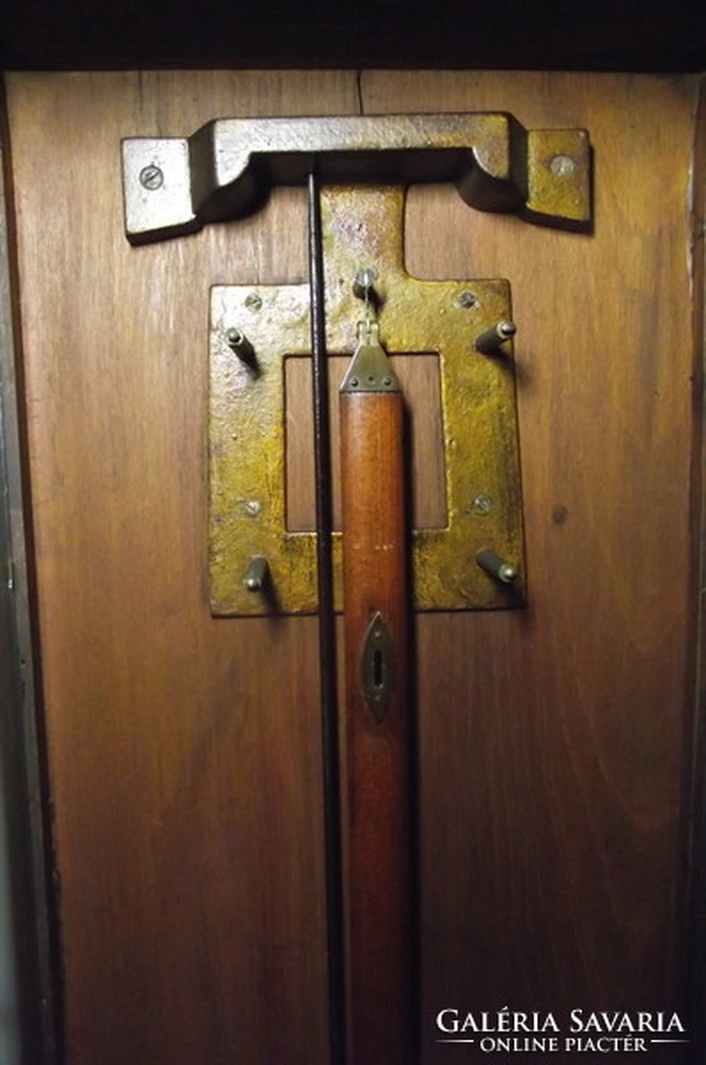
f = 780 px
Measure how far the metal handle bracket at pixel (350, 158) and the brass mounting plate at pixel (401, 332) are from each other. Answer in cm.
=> About 7.1 centimetres.
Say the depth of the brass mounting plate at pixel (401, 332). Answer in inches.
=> 12.9 inches from the camera.
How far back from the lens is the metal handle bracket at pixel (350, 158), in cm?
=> I'd estimate 31.2 centimetres.
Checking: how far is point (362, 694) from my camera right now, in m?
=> Roughly 0.321 metres.
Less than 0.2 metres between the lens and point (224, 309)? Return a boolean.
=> false
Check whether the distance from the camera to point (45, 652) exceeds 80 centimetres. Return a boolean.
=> false
